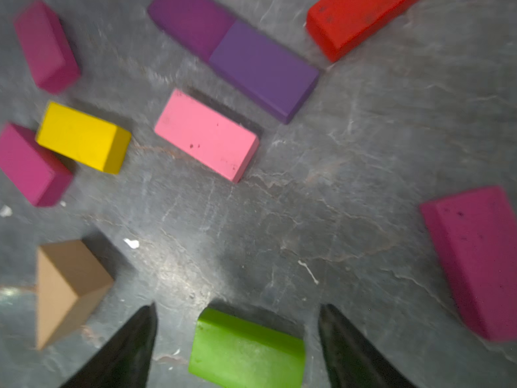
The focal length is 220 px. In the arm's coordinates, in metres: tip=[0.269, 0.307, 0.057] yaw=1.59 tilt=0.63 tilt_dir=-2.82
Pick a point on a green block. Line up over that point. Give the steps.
Green block: pixel (243, 355)
Spot straight below the gripper: (253, 288)
Gap right in the image ≈ -0.003 m
Gap up in the image ≈ -0.029 m
Image right, in the arm's axes = (cos(yaw), sin(yaw)) = (cos(1.59), sin(1.59)) = (-0.019, 1.000)
Image up, in the arm's axes = (-sin(yaw), cos(yaw)) = (-1.000, -0.019)
Move = gap right × image right + gap up × image up = -0.003 × (-0.019, 1.000) + (-0.029) × (-1.000, -0.019) = (0.029, -0.002) m
Target = tip + move = (0.269, 0.307) + (0.029, -0.002) = (0.298, 0.305) m
Distance to move = √(0.029² + (-0.002)²) = 0.029 m
Lined up before moving (within 0.02 m)? 0.029 ≥ 0.02, so no
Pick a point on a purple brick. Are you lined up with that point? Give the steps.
Purple brick: pixel (261, 68)
Spot straight below the gripper: (253, 288)
Gap right in the image ≈ 0.007 m
Gap up in the image ≈ 0.120 m
Image right, in the arm's axes = (cos(yaw), sin(yaw)) = (cos(1.59), sin(1.59)) = (-0.019, 1.000)
Image up, in the arm's axes = (-sin(yaw), cos(yaw)) = (-1.000, -0.019)
Move = gap right × image right + gap up × image up = 0.007 × (-0.019, 1.000) + 0.120 × (-1.000, -0.019) = (-0.120, 0.005) m
Target = tip + move = (0.269, 0.307) + (-0.120, 0.005) = (0.149, 0.312) m
Distance to move = √((-0.120)² + 0.005²) = 0.120 m
Lined up (within 0.02 m)? 0.120 ≥ 0.02, so no
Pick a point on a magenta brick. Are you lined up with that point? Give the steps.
Magenta brick: pixel (28, 163)
Spot straight below the gripper: (253, 288)
Gap right in the image ≈ -0.159 m
Gap up in the image ≈ 0.074 m
Image right, in the arm's axes = (cos(yaw), sin(yaw)) = (cos(1.59), sin(1.59)) = (-0.019, 1.000)
Image up, in the arm's axes = (-sin(yaw), cos(yaw)) = (-1.000, -0.019)
Move = gap right × image right + gap up × image up = -0.159 × (-0.019, 1.000) + 0.074 × (-1.000, -0.019) = (-0.071, -0.160) m
Target = tip + move = (0.269, 0.307) + (-0.071, -0.160) = (0.198, 0.147) m
Distance to move = √((-0.071)² + (-0.160)²) = 0.175 m
Lined up (within 0.02 m)? 0.175 ≥ 0.02, so no
